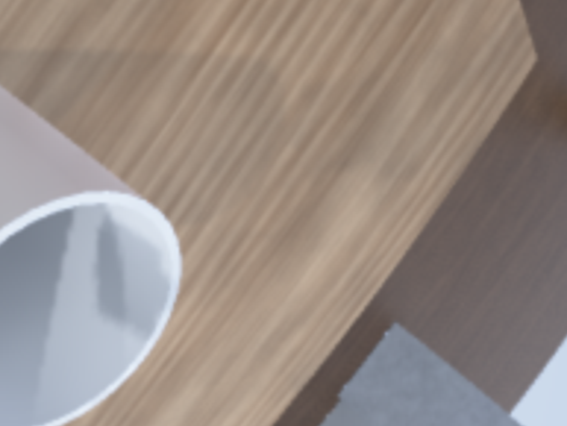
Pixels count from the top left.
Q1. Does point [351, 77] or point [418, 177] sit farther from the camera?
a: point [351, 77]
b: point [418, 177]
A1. b

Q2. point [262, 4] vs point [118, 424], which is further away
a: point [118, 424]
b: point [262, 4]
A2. a

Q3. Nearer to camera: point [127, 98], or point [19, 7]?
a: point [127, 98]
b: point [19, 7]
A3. b

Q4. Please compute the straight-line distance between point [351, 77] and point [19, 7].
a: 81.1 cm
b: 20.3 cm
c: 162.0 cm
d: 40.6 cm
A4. b

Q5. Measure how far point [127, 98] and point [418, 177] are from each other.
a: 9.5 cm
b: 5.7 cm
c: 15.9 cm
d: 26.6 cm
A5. d

